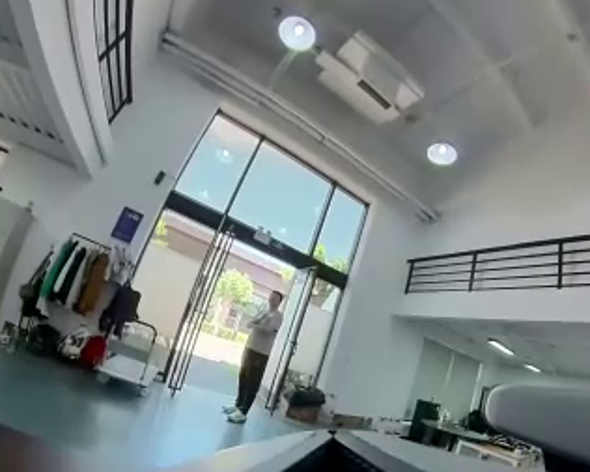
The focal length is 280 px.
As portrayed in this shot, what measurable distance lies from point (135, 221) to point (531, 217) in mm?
6002

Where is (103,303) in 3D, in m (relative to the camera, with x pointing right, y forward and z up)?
(-2.370, 3.111, -0.724)

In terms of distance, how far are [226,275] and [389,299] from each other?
317.7cm

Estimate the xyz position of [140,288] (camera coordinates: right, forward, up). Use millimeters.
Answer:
(-2182, 3739, -662)

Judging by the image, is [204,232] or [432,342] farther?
[432,342]

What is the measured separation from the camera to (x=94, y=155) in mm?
3216

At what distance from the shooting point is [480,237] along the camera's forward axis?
4.541 metres

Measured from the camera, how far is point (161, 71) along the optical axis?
4.195 metres

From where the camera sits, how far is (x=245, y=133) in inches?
195.68

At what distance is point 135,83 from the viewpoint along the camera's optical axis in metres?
3.964

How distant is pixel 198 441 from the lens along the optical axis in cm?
213.7

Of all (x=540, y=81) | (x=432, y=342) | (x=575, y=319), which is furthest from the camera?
(x=432, y=342)

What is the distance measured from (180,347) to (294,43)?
447.6 centimetres

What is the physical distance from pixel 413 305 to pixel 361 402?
84.30 inches

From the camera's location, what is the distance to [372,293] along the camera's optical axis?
518.0cm

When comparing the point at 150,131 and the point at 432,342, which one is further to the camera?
the point at 432,342

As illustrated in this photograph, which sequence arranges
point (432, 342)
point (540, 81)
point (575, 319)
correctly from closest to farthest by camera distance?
point (575, 319), point (540, 81), point (432, 342)

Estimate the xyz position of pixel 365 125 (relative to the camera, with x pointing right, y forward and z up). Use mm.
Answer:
(1340, 5508, 2233)

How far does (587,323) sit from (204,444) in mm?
4693

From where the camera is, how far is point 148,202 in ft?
12.399

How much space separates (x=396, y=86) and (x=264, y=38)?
2.353 metres

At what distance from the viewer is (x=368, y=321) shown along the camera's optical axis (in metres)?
5.002

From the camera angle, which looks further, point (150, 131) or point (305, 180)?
point (305, 180)
